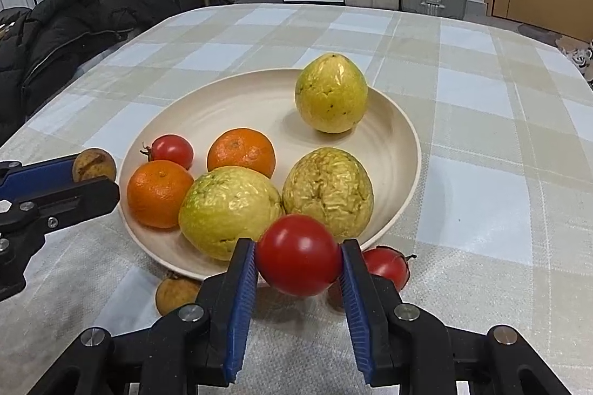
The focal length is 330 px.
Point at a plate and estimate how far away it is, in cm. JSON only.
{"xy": [255, 99], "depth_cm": 31.5}
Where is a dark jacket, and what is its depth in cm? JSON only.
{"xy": [52, 39], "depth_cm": 65.3}
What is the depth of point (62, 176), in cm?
17.1
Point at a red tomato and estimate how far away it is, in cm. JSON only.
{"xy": [297, 255], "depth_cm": 11.1}
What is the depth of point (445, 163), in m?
0.248
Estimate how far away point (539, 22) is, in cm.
183.4
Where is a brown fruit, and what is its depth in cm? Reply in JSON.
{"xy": [93, 163], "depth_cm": 16.9}
